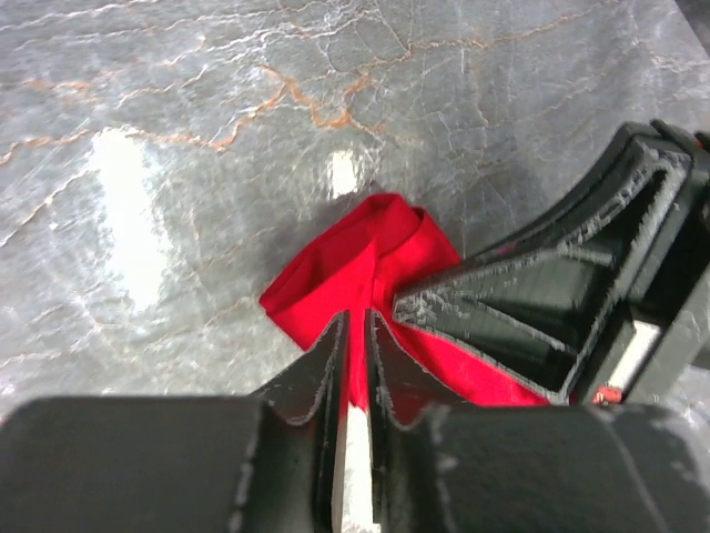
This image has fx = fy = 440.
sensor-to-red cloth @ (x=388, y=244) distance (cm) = 19
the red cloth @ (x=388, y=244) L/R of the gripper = right
